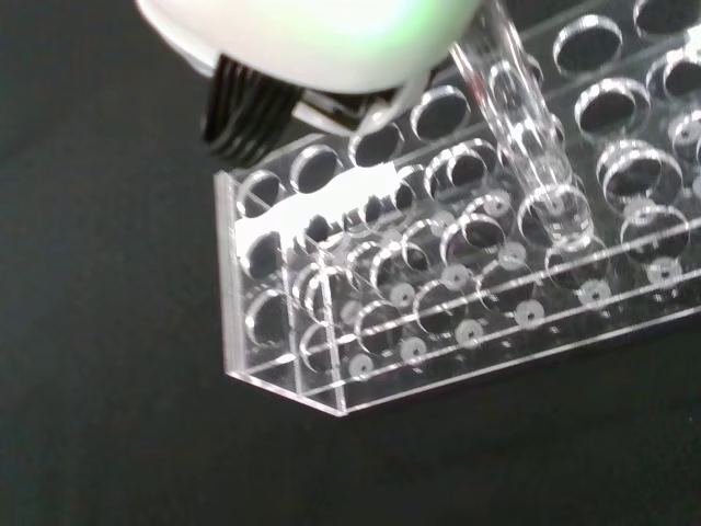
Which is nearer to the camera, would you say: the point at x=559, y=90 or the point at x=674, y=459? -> point at x=674, y=459
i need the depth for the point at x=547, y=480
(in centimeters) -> 22.5
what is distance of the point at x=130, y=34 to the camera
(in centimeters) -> 42.5
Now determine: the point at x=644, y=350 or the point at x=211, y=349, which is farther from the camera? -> point at x=211, y=349
